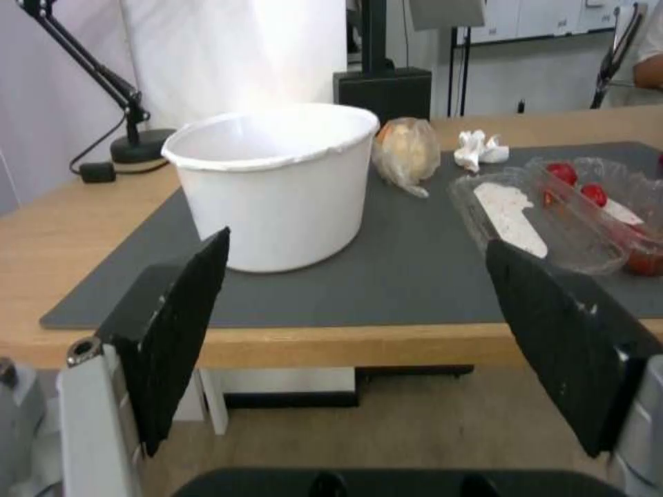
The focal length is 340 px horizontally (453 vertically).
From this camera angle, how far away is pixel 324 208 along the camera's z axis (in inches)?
12.22

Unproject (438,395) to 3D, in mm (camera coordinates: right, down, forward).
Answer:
(392, 394, 1217)

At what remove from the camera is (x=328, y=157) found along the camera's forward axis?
0.290 metres

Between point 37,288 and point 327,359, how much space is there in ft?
0.992

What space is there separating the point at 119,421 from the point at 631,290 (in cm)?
36.4

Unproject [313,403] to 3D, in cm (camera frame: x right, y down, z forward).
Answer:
(-6.2, 41.4, 121.2)

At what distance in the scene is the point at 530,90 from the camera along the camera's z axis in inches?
114.61

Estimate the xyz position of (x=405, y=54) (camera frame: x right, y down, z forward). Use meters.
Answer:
(0.633, -1.251, 2.831)

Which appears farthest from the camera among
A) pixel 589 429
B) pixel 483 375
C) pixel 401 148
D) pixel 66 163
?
pixel 483 375

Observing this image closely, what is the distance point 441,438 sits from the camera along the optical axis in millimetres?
1089

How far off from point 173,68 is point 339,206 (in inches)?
28.78

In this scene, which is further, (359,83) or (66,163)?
(66,163)

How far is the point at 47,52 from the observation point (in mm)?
808

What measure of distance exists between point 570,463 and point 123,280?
48.83 inches

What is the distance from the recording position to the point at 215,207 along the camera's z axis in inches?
11.76

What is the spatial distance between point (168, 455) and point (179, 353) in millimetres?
1241

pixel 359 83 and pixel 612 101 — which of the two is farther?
pixel 612 101

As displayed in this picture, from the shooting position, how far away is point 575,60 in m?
2.812

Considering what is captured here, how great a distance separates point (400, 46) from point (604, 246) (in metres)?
2.848

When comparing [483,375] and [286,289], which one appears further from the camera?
[483,375]

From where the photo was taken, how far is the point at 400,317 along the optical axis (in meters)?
0.276

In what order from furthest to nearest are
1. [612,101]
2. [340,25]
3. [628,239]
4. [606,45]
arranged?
1. [606,45]
2. [612,101]
3. [340,25]
4. [628,239]

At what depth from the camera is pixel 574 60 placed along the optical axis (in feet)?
9.229
